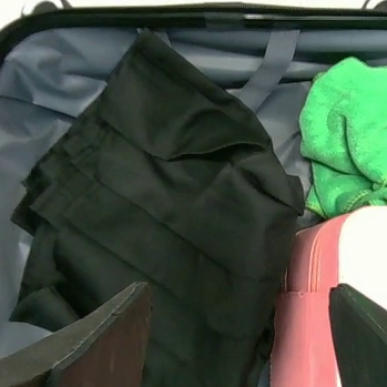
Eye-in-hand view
What's the forward offset of the luggage at <30, 80> from the fingertips along the tool axis, in inches? Tell me briefly.
Answer: 10.7 inches forward.
Do I correct left or right to get aligned with the luggage at <30, 80>? Tell me briefly.
Answer: Left, as far as I can tell.
